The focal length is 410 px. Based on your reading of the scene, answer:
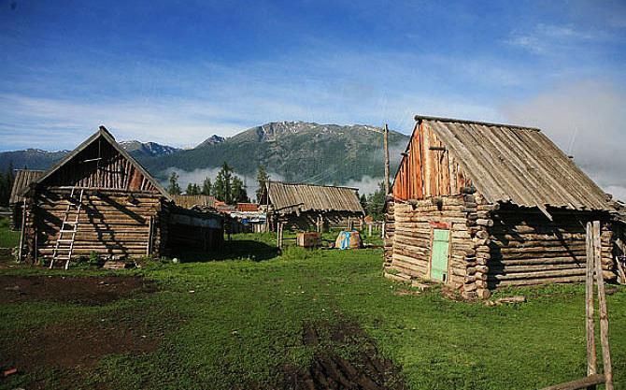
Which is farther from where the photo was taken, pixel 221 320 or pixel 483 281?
pixel 483 281

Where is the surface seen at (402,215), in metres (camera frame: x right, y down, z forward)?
(4.23, 0.97, 19.42)

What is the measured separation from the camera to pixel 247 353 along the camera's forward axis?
8.45 meters

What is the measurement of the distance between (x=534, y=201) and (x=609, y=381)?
960 cm

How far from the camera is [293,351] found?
870cm

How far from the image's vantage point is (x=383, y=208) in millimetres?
21375

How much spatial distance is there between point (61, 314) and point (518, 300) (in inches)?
540

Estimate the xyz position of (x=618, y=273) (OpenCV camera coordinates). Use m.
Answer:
(12.59, 3.23, 16.88)

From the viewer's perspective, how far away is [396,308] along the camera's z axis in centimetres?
1272

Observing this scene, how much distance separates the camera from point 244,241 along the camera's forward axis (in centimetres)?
3375

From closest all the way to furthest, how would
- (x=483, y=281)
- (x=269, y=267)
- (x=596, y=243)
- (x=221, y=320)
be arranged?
1. (x=596, y=243)
2. (x=221, y=320)
3. (x=483, y=281)
4. (x=269, y=267)

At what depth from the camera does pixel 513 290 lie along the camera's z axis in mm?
14469

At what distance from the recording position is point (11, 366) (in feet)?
25.1

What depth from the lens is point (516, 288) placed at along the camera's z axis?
578 inches

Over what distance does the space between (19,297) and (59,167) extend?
8.87 meters

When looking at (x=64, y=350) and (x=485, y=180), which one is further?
(x=485, y=180)

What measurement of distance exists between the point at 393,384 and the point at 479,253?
8.21 meters

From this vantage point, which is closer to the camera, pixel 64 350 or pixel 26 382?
pixel 26 382

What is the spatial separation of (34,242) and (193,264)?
7409 millimetres

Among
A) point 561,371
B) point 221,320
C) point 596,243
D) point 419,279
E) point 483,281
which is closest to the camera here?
point 596,243

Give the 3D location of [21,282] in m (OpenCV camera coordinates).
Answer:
(-10.99, 3.32, 15.48)

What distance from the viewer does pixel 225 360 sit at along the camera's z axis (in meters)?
8.09

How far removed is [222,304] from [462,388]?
7.88m
